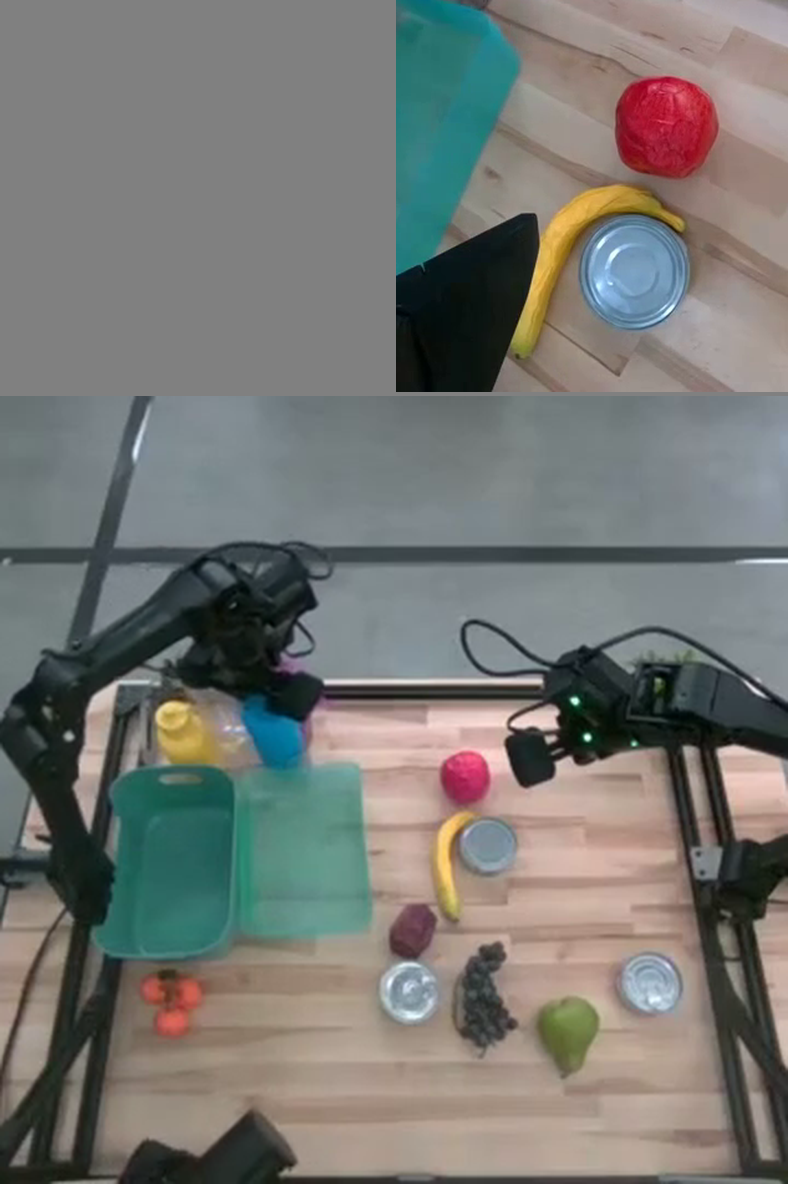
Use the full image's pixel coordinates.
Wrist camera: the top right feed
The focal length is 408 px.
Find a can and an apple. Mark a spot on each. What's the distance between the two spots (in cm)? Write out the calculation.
Can: at (634, 271), depth: about 31.1 cm
Apple: at (666, 127), depth: about 27.6 cm
Difference across the image: about 10.9 cm
Depth difference = 31.1 - 27.6 = 3.5 cm
Straight-line distance = sqrt(difference across the image^2 + depth difference^2) = sqrt(10.9^2 + 3.5^2) = 11.4 cm
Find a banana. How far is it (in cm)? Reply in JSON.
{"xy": [563, 256], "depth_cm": 33.0}
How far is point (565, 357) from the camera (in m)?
0.341
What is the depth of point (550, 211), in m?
0.366
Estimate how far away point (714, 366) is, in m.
0.313
